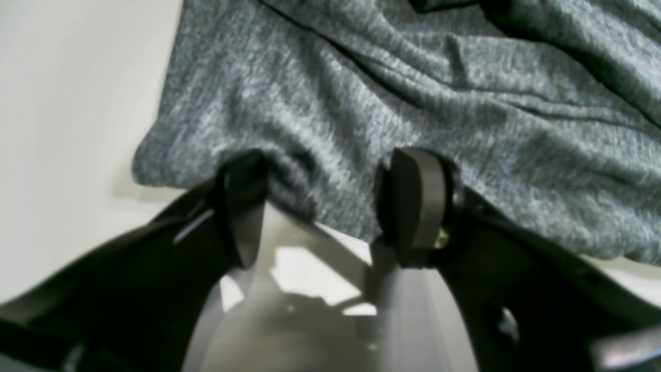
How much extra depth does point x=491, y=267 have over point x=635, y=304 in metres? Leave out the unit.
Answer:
0.021
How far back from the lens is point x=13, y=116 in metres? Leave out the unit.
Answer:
0.108
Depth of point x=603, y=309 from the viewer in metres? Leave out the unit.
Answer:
0.046
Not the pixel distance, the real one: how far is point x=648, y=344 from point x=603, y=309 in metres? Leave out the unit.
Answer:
0.007
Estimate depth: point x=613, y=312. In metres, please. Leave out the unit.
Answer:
0.045
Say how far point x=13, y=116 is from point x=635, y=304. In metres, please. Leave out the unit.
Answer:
0.195
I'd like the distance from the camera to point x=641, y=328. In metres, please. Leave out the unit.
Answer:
0.042
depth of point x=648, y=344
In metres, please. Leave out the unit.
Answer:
0.041
